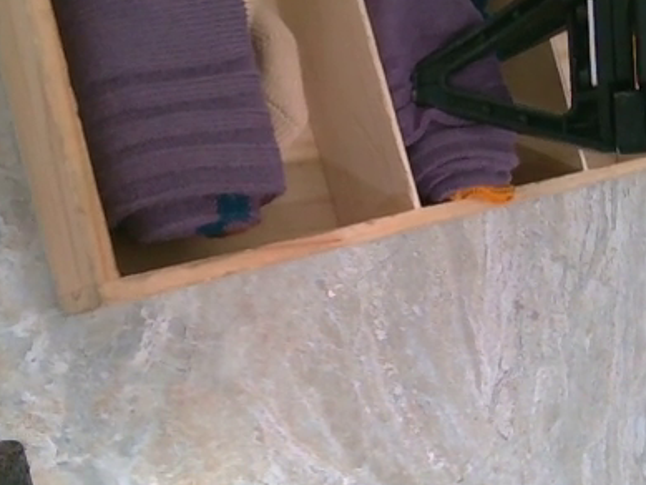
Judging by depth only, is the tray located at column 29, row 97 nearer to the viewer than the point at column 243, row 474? yes
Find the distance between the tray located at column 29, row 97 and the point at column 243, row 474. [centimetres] 14.4cm
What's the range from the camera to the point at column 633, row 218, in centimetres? 40.3cm
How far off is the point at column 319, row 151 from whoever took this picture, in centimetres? 27.0cm
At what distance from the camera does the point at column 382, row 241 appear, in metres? 0.287m
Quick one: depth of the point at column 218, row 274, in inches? 7.4in
